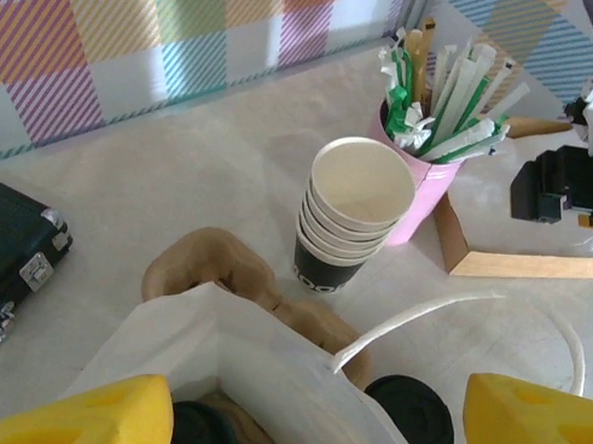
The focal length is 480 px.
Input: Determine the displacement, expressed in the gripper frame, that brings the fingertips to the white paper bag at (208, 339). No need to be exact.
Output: 6 cm to the left, then 12 cm down, then 16 cm forward
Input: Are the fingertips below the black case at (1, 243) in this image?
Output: yes
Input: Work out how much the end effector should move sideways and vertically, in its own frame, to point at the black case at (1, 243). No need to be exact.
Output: 28 cm to the left, then 13 cm down
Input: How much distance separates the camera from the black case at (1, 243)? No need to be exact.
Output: approx. 42 cm
